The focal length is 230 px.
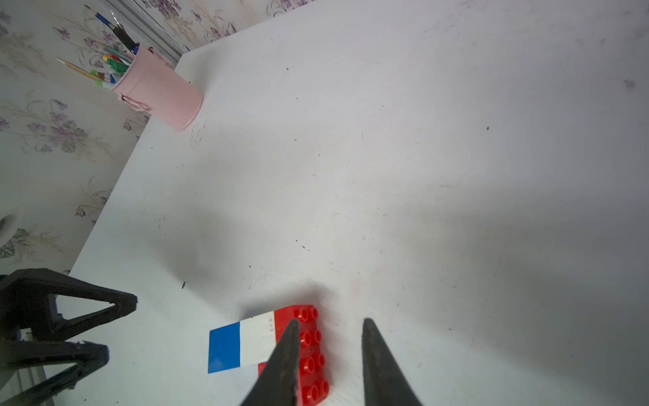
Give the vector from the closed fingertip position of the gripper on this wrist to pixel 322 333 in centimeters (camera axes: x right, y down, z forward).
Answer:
(-0.3, 5.1, 9.5)

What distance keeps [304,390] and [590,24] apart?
333mm

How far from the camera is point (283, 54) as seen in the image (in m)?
0.371

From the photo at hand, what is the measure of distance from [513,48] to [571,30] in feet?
0.120

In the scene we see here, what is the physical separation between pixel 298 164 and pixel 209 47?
0.480 metres

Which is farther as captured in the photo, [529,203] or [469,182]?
[469,182]

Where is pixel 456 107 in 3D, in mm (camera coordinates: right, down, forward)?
(117, -79, 203)

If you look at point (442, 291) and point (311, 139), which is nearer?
point (442, 291)

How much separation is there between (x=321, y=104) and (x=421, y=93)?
0.389 ft

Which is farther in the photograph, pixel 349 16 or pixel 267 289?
pixel 349 16

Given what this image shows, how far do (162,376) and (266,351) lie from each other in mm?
182

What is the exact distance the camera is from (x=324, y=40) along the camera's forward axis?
33.1 centimetres

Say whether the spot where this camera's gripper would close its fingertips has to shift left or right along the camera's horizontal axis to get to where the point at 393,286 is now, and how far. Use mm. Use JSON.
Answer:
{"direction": "right", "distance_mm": 53}

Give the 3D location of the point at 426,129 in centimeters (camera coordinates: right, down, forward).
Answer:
(9.3, -6.2, 20.9)

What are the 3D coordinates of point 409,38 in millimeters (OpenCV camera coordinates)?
(95, -172, 256)

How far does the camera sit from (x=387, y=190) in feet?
0.676

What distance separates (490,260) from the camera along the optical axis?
0.155 meters

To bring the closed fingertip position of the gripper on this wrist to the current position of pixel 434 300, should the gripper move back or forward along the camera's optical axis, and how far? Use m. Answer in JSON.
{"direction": "forward", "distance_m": 0.067}

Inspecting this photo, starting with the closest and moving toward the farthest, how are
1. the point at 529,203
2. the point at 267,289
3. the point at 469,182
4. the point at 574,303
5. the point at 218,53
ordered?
the point at 574,303 < the point at 529,203 < the point at 469,182 < the point at 267,289 < the point at 218,53

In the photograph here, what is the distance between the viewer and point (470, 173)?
17.9cm

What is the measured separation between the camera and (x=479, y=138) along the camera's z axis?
7.28 inches

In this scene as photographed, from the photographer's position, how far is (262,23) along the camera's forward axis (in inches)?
17.81

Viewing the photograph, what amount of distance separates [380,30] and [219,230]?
0.312 metres

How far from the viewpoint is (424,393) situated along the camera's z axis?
5.82 inches

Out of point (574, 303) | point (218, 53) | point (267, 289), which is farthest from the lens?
point (218, 53)

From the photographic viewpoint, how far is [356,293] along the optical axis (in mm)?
188

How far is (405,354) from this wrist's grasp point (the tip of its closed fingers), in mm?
98
